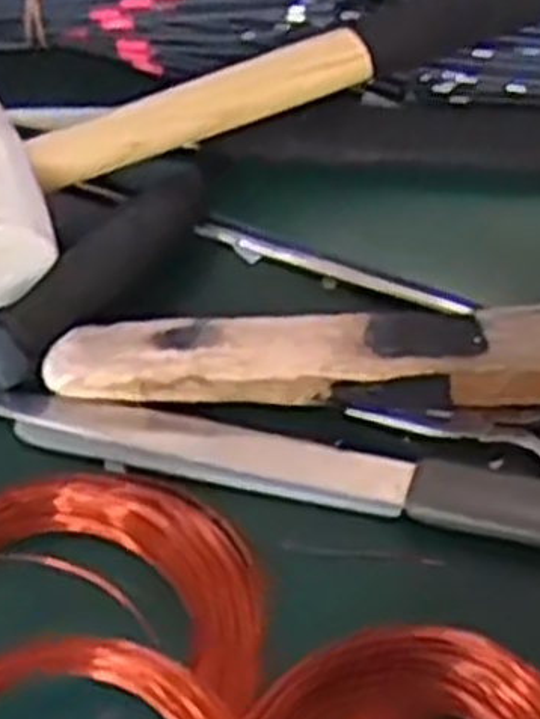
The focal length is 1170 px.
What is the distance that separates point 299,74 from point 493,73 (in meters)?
0.079

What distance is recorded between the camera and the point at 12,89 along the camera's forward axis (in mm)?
507

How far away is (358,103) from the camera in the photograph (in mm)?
469

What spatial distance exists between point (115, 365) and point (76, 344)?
0.056 feet

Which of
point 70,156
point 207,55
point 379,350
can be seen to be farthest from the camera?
point 207,55

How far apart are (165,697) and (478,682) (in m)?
0.089

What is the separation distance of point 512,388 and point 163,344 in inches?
4.56

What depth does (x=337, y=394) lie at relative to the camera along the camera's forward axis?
1.277ft

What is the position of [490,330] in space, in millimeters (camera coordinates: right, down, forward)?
(73, -9, 384)

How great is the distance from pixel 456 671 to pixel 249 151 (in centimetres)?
22.6

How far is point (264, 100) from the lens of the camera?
1.482 ft

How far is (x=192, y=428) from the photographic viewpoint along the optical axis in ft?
1.296

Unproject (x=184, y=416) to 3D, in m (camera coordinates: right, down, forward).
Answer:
(-0.028, 0.020, 0.395)

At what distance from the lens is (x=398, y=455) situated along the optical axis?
382 millimetres

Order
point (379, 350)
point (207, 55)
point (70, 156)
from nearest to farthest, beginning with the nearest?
1. point (379, 350)
2. point (70, 156)
3. point (207, 55)

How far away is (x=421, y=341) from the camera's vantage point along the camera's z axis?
0.382 metres

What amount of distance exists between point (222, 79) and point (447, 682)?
0.245 metres

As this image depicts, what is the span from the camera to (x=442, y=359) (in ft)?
1.237

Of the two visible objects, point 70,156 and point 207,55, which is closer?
point 70,156

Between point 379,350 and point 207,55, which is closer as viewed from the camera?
point 379,350

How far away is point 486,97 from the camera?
46.9cm

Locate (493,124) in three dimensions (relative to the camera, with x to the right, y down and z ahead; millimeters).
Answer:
(88, -92, 462)
